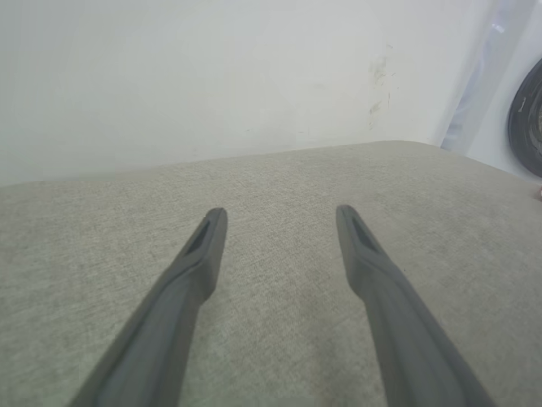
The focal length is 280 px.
**Question:** What's the depth of the spot at pixel (x=158, y=66) in this frame?
**Answer:** Approx. 39.3 cm.

**Question:** What's the range from the camera to the spot at pixel (x=142, y=86)?
**Answer:** Approx. 39.4 cm.

**Question:** Depth to the spot at pixel (x=168, y=323), please.
**Answer:** Approx. 7.1 cm.

**Question:** What distance separates the spot at pixel (x=536, y=250) from the camera?
**Answer:** Approx. 21.4 cm.

